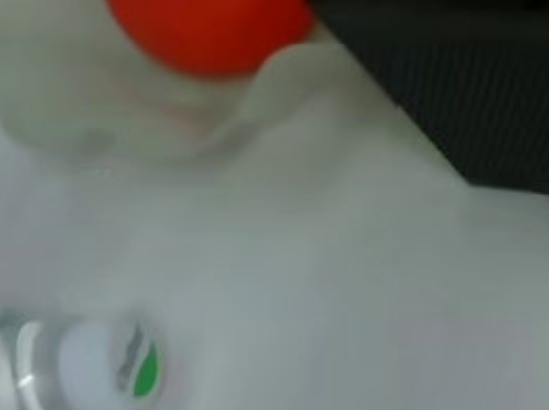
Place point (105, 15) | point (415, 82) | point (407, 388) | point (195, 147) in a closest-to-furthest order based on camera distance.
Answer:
point (415, 82) → point (407, 388) → point (195, 147) → point (105, 15)

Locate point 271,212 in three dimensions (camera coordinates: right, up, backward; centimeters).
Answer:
(-0.1, -0.3, -43.5)

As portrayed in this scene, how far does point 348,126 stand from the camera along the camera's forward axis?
43.4 cm

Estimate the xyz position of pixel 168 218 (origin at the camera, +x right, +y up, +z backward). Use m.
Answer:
(-0.037, -0.005, -0.458)

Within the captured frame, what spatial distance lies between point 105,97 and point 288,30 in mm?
68

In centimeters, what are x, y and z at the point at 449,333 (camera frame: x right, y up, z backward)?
(5.2, -3.9, -38.0)

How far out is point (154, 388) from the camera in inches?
15.88

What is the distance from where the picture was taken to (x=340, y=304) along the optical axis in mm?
405

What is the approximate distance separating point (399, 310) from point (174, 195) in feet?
0.353

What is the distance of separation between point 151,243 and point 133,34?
0.075 meters

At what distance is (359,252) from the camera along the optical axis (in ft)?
1.344

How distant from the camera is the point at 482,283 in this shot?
38.1 cm

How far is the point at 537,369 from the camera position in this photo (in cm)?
36.0

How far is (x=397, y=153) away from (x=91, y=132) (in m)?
0.103

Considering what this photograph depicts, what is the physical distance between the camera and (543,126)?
334 mm

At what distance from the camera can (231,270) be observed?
1.422ft

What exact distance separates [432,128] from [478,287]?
0.176 ft

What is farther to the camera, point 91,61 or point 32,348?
point 91,61

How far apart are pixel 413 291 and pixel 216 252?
0.080 m

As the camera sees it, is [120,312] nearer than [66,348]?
No

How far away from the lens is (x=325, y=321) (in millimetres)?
405

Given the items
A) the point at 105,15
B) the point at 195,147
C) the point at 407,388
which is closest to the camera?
the point at 407,388
